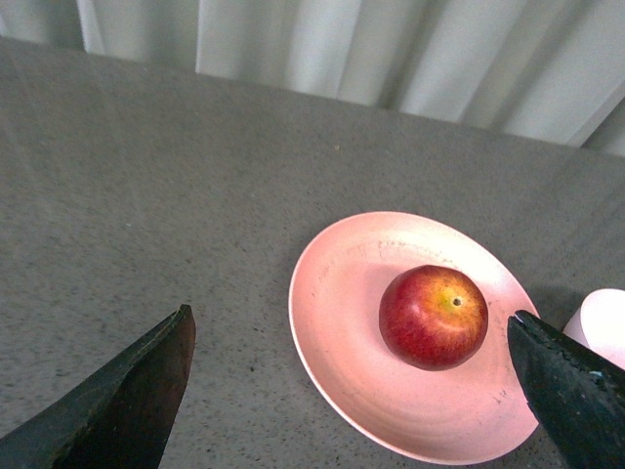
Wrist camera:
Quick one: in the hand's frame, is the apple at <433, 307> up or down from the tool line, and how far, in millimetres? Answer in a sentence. The gripper's vertical error to the apple at <433, 307>, expressed in its own frame, is 110 millimetres down.
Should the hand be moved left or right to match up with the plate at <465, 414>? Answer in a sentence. With respect to the fingers, the plate at <465, 414> is located on the right.
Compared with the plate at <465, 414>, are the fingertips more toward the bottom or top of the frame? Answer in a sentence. The fingertips are nearer the top of the frame than the plate at <465, 414>.
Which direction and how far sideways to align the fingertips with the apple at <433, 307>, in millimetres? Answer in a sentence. The side-to-side move that centers the gripper on the apple at <433, 307> is 77 millimetres to the right.
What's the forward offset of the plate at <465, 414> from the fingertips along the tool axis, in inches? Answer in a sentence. The gripper's remaining advance to be level with the plate at <465, 414> is 4.4 inches.
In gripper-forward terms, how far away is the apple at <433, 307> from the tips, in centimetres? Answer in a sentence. The approach depth from the fingertips to the apple at <433, 307> is about 13.8 centimetres.
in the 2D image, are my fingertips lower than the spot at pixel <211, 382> No.
